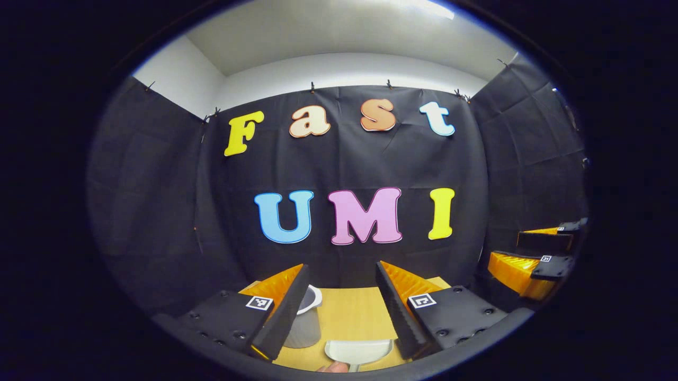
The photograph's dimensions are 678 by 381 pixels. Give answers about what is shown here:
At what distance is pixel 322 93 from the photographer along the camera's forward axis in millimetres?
634

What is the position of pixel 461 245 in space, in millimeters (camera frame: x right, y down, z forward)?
(546, 264, 574)

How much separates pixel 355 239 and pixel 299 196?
10.87 inches

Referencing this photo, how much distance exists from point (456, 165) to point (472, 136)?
0.212 metres

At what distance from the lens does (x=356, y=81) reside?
63.2 cm

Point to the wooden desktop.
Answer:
(349, 312)

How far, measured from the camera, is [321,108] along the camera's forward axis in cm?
61.5

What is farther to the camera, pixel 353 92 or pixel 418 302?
pixel 353 92

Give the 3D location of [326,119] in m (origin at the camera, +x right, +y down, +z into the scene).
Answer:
(-0.050, -0.335, 0.619)

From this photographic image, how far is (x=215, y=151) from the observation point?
668mm

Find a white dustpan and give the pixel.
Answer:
(358, 350)

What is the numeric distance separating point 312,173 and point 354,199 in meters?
0.190

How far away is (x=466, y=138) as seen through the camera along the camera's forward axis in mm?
566

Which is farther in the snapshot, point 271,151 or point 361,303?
point 271,151

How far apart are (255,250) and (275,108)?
0.730m

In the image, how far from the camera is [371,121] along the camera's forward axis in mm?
596

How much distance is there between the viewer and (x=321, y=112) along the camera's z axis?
2.014 ft

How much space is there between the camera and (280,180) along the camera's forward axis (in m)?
0.635
